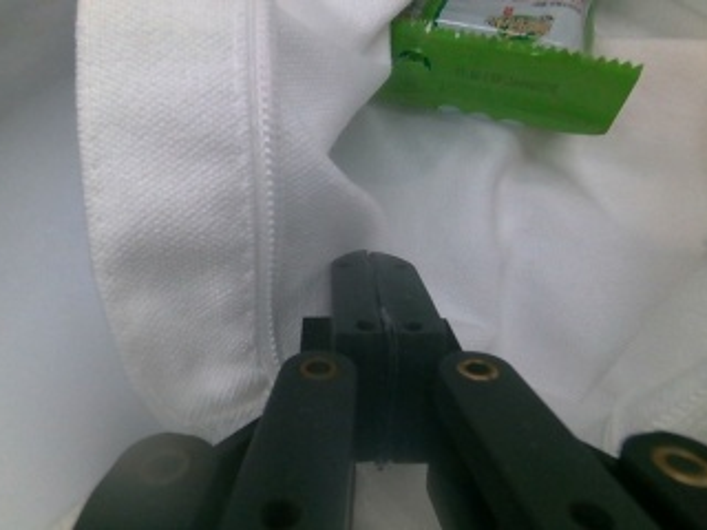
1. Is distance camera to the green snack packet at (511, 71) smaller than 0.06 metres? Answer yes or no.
no
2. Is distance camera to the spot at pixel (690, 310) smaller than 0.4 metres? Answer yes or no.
yes
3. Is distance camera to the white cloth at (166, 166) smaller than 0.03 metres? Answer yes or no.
no
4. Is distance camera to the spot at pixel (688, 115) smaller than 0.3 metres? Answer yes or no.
yes
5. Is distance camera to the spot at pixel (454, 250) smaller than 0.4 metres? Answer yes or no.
yes
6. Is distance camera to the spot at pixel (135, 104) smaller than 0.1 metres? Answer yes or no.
yes
